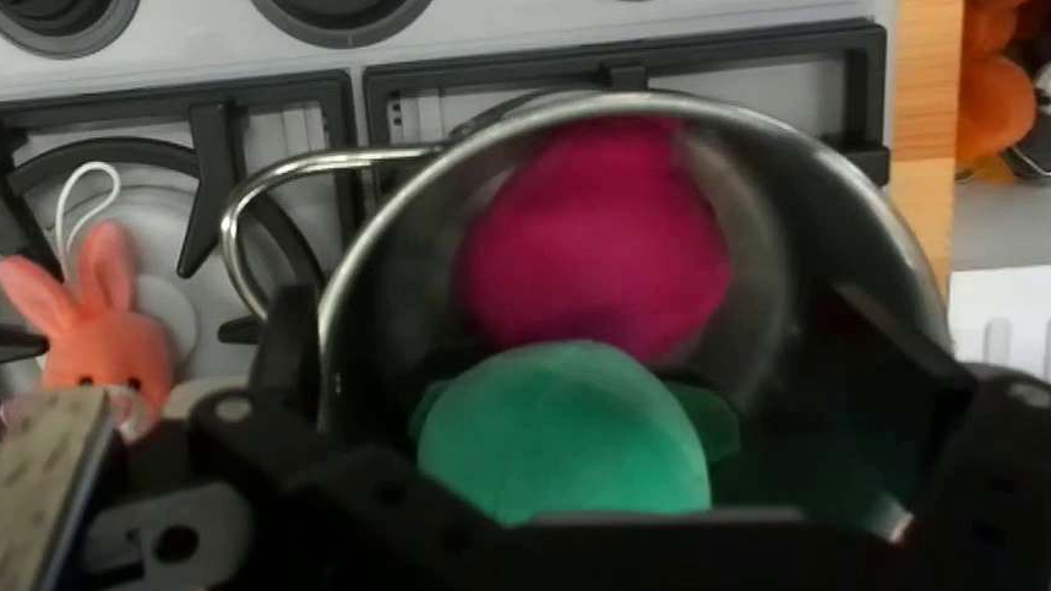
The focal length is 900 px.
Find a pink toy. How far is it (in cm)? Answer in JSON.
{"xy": [591, 258], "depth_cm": 20.0}
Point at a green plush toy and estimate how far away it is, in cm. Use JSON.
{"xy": [557, 435], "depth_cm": 16.9}
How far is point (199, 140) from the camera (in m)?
0.250
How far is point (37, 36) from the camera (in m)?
0.256
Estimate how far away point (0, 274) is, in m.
0.251
